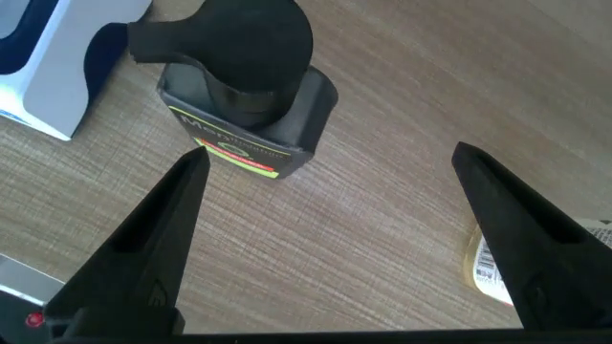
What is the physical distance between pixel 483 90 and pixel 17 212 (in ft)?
1.07

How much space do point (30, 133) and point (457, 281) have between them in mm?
299

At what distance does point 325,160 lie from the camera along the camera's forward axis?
0.726 feet

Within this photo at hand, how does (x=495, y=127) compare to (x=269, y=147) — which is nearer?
(x=269, y=147)

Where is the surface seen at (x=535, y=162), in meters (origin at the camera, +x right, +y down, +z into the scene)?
(0.190, -0.007, 0.257)

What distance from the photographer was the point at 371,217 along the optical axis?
22.4 cm

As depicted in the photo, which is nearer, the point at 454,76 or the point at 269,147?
the point at 269,147

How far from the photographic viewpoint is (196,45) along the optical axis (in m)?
0.08

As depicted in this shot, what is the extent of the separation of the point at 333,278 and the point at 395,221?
61 mm

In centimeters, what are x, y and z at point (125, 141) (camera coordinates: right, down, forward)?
(-11.2, -1.8, 19.2)

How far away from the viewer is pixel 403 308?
22.2cm

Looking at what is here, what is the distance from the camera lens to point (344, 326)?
0.693ft

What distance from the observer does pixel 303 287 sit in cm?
20.8

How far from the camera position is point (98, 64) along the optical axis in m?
0.18

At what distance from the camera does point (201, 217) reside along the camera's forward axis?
198 millimetres

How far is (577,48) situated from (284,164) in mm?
298

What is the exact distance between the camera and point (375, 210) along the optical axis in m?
0.23

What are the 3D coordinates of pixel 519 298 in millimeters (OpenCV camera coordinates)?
(59, 35, 85)

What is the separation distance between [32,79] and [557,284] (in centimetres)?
20.6

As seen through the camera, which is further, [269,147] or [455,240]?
[455,240]

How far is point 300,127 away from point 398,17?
0.589 feet

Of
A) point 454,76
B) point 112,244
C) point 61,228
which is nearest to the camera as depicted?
point 112,244

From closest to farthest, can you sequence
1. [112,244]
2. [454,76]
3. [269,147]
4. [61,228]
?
[112,244], [269,147], [61,228], [454,76]
